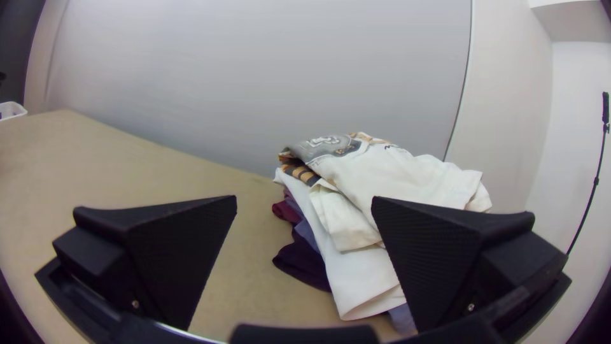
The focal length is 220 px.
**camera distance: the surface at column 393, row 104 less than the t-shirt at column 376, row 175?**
No

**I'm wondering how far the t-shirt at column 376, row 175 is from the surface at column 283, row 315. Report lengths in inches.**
Straight line: 7.9 inches.

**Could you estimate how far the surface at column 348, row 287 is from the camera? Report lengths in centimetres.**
Roughly 19.3 centimetres.

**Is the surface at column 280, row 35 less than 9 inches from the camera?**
No

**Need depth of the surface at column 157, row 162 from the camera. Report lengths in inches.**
16.8 inches from the camera.

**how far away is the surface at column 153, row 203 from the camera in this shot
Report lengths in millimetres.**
Around 283 millimetres.

